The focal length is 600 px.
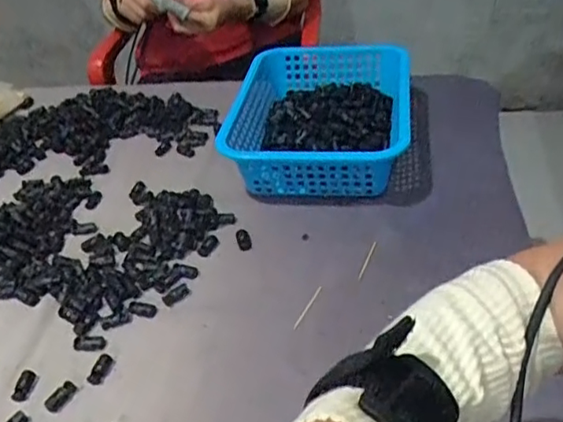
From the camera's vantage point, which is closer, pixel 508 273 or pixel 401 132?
pixel 508 273

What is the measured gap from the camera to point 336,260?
0.65m

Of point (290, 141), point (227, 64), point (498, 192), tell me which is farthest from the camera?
point (498, 192)

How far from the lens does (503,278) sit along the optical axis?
0.956 ft

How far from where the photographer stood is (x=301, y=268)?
2.062 ft

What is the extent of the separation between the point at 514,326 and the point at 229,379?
309 mm

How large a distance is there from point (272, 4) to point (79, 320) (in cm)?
75.8

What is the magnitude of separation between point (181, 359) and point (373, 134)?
1.209 feet

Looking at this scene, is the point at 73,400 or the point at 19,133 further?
the point at 19,133

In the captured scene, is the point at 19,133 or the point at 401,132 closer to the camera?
the point at 401,132

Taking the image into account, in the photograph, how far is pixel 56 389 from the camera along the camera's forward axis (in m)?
0.53

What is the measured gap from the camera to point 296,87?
0.88 metres

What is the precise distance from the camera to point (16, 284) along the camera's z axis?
637 mm

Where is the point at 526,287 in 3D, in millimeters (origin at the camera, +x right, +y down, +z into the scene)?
(120, 38, 289)

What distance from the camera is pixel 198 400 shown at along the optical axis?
50.9 centimetres

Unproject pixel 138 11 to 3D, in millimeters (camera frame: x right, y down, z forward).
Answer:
(-236, -331, 999)

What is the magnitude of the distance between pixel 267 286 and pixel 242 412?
0.14 m

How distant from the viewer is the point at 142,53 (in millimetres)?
1195

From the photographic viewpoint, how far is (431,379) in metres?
0.23

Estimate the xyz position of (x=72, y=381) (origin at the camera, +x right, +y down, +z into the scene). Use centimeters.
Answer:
(-18.3, 15.0, 53.0)

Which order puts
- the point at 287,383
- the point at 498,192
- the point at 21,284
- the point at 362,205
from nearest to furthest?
the point at 287,383
the point at 21,284
the point at 362,205
the point at 498,192

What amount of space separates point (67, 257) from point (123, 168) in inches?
6.91

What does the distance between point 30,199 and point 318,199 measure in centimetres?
36.3
